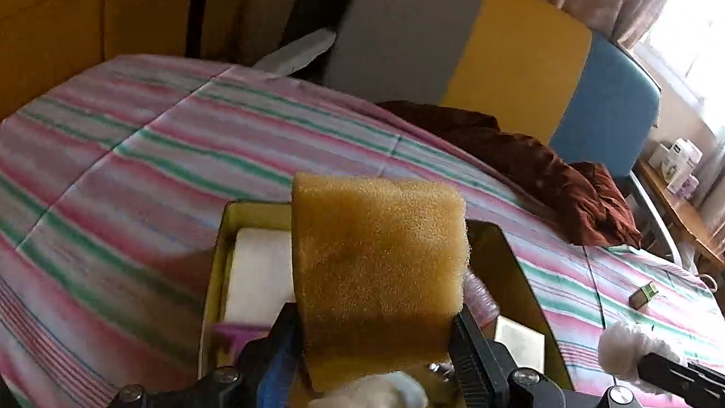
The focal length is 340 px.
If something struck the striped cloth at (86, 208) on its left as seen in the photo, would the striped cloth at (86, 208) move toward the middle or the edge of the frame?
the middle

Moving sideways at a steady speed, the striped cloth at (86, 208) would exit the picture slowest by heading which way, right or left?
right

